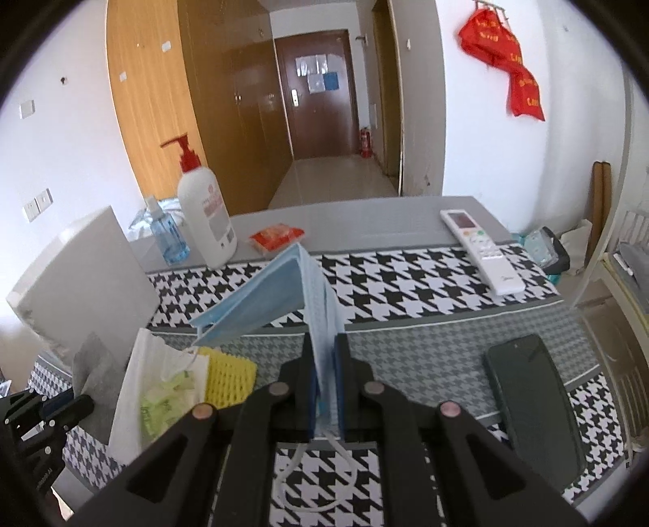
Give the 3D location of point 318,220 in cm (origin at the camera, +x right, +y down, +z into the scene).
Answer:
(-1.2, -9.3, 41.3)

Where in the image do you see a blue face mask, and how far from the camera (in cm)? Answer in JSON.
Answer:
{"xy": [280, 292], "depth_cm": 14.1}

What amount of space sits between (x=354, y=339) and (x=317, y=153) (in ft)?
12.263

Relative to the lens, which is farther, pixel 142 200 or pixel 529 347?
pixel 142 200

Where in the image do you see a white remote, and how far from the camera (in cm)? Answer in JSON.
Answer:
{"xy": [483, 251], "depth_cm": 27.3}

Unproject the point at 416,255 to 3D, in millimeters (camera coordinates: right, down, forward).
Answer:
(122, -28, 316)

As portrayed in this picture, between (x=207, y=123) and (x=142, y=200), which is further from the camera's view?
(x=142, y=200)

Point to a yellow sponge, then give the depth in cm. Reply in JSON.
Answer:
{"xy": [229, 377], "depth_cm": 19.2}

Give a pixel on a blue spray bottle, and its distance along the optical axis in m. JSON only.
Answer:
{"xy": [168, 235], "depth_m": 0.351}

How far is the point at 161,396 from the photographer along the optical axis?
0.144 metres

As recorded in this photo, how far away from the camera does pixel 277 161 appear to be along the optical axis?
103.85 inches

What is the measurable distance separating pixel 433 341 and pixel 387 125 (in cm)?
262.9

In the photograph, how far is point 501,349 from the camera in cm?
17.9

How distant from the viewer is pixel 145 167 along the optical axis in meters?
1.160

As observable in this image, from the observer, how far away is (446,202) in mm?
424

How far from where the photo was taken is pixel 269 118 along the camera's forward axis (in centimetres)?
230.1

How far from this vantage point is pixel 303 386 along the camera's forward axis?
0.264 feet

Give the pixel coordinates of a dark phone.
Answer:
(536, 401)

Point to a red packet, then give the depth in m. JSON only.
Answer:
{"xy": [276, 237], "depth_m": 0.341}

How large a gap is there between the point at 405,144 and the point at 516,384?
6.299 ft

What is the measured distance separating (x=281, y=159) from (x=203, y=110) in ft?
5.955

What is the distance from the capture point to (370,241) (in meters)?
0.352
